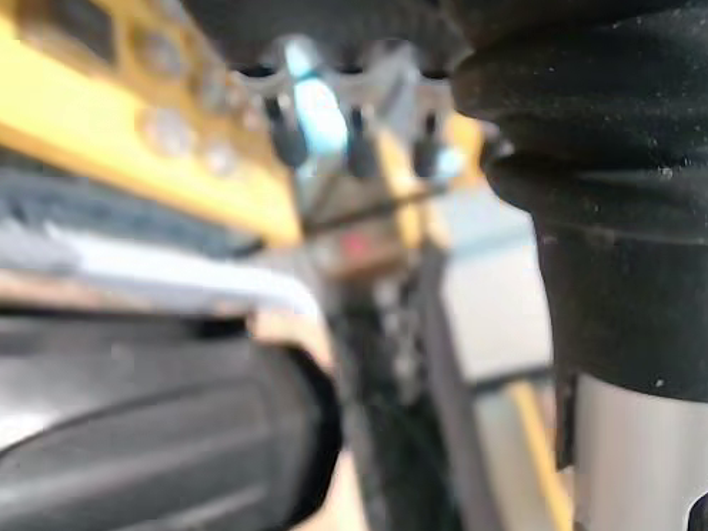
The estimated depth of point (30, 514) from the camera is 0.166 meters.
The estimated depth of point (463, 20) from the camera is 0.062 meters.
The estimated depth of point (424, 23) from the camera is 0.092 meters.
